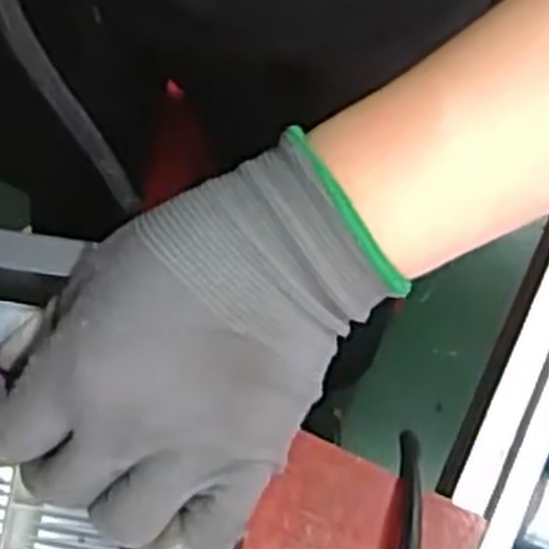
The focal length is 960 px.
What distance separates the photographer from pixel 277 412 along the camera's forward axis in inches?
12.09

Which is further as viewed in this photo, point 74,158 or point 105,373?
point 74,158

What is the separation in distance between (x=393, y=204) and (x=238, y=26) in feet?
0.60

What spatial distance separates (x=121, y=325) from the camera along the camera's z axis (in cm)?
28.7

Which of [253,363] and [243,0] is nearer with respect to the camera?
[253,363]

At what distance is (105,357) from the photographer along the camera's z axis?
0.28 meters

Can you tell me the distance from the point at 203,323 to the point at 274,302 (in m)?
0.02

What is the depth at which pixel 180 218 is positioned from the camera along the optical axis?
308 millimetres

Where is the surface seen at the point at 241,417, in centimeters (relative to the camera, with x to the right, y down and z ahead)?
(-1.0, 4.5, 29.8)

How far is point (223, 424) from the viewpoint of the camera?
11.62 inches

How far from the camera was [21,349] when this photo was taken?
34.3cm

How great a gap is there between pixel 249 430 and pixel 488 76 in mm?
127

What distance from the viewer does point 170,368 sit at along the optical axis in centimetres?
28.9

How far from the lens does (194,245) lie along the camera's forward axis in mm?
299

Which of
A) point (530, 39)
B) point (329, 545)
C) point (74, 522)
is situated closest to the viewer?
point (530, 39)

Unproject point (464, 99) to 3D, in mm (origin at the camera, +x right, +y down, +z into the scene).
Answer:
(55, -50, 287)

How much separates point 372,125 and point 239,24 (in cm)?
16.5

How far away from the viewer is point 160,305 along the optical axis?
0.951ft

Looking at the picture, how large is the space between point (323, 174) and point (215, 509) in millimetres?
109

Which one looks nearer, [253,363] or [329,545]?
[253,363]

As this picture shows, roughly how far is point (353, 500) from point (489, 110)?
246 millimetres

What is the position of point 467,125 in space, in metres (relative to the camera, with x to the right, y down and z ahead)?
(0.056, -0.043, 0.287)

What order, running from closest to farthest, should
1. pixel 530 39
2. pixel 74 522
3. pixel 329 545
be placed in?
pixel 530 39 → pixel 74 522 → pixel 329 545
